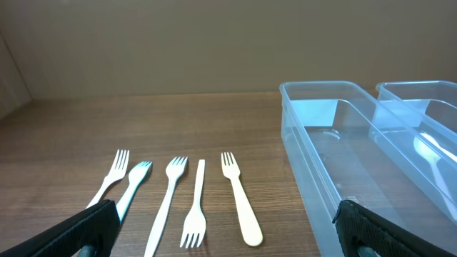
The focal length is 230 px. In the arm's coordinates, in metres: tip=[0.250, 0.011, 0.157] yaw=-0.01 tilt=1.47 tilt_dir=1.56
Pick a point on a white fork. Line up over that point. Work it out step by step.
White fork: at (194, 229)
Where the gripper would land: below the image
Offset right in the image: about -0.045 m
Offset up in the image: about 0.108 m
Image right, in the arm's axes = (cos(yaw), sin(yaw)) = (cos(-0.01), sin(-0.01)) = (1.000, -0.010)
Image up, in the arm's axes = (-sin(yaw), cos(yaw)) = (0.010, 1.000)
Move = offset right * image right + offset up * image up = -0.045 * (1.000, -0.010) + 0.108 * (0.010, 1.000) = (-0.044, 0.108) m
New position = tip + move = (0.250, 0.011) + (-0.044, 0.108) = (0.206, 0.119) m
Distance to move = sqrt((-0.044)^2 + 0.108^2) = 0.117 m
Lined up already (within 0.02 m)? 0.117 >= 0.02, so no
